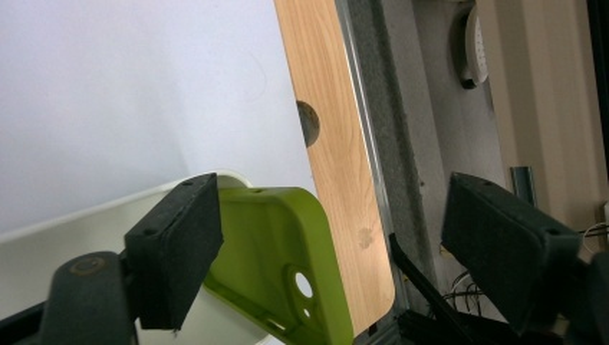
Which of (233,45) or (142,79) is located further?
(233,45)

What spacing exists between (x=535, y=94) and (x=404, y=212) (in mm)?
642

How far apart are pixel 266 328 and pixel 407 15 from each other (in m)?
1.578

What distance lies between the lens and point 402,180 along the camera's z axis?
1.371 metres

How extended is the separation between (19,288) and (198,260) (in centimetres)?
17.7

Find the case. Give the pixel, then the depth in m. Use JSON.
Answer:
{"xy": [279, 237], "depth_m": 0.138}

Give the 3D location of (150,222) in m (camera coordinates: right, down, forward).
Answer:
(-0.034, 0.011, 0.069)

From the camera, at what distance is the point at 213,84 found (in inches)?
10.00

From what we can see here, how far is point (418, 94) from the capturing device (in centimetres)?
145.3

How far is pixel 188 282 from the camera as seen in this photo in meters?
0.077

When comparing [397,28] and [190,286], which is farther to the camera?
[397,28]

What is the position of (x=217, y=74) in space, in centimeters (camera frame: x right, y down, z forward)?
(-7.1, -8.1, 25.6)

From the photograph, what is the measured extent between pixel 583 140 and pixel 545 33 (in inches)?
13.95

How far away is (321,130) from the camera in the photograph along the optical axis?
0.338 meters

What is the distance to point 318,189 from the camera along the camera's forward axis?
33.2 centimetres

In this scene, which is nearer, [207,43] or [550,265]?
[550,265]

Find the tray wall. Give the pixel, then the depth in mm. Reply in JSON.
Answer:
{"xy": [72, 223], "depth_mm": 197}

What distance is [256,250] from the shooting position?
0.529 feet

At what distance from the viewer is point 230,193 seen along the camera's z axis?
15.8 cm
